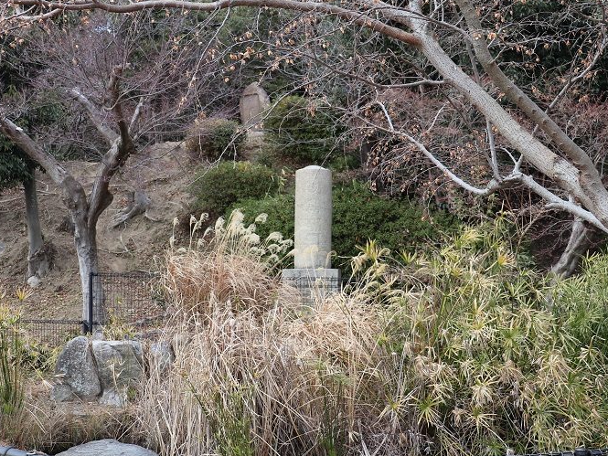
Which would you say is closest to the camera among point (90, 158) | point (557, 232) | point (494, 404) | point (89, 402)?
point (494, 404)

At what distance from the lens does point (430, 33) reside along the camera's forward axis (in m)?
4.83

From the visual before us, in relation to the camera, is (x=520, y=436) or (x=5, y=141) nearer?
(x=520, y=436)

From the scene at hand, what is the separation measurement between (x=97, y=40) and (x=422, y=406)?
8.82 meters

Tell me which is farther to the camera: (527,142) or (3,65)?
(3,65)

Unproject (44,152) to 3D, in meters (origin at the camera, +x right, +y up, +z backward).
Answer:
(-4.26, 1.24, -13.18)

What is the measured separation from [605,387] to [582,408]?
1.50ft

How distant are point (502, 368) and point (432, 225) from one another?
269 inches

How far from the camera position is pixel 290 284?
800cm

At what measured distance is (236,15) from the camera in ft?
51.3

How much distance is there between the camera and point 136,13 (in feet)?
15.8

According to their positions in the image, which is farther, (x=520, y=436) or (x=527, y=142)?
(x=520, y=436)

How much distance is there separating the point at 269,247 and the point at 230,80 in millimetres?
10476

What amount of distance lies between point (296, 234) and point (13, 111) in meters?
5.69

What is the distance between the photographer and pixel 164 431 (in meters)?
6.86

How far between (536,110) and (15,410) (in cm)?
632

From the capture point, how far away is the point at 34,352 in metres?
9.92

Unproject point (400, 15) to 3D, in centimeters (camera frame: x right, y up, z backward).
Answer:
(52, 116, -433)

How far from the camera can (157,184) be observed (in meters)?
21.0

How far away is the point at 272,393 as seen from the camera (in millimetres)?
6349

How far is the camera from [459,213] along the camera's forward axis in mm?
12123

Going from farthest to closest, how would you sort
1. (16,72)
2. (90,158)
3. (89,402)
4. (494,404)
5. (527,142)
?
(90,158) → (16,72) → (89,402) → (494,404) → (527,142)

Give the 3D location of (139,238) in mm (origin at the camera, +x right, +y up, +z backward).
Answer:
(-3866, -261, -18757)
